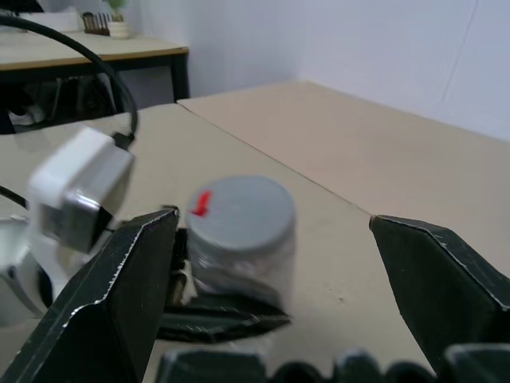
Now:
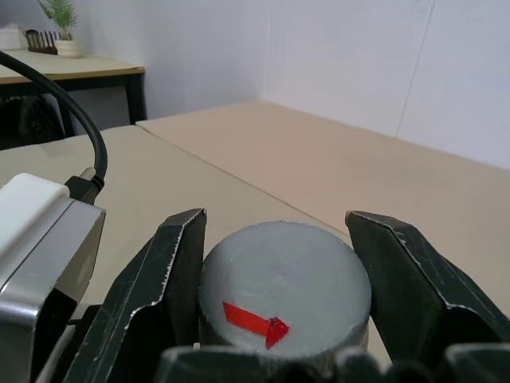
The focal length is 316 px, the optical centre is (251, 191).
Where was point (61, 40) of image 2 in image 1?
[113, 21]
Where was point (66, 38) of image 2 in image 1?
[118, 20]
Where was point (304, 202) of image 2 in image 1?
[327, 179]
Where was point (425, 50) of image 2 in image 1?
[471, 27]
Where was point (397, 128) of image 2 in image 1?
[435, 111]
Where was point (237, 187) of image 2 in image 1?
[265, 163]
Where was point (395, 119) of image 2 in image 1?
[434, 101]
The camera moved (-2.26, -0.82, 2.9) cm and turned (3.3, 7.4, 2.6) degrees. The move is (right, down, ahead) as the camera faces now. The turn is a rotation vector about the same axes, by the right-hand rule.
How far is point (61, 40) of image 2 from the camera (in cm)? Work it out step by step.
Same point in image 1: (113, 21)
Lens distortion: small
Corrected for the turn = (113, 21) rotated by (-3.3, -7.4, -2.6) degrees = (59, 41)
Shift in x = 59 - 61 = -2 px, too small to triangulate
Depth ≈ 124.0 cm
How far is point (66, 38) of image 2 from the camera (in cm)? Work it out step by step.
Same point in image 1: (118, 20)
Lens distortion: small
Corrected for the turn = (118, 20) rotated by (-3.3, -7.4, -2.6) degrees = (64, 40)
Shift in x = 64 - 66 = -2 px, too small to triangulate
Depth ≈ 129.3 cm
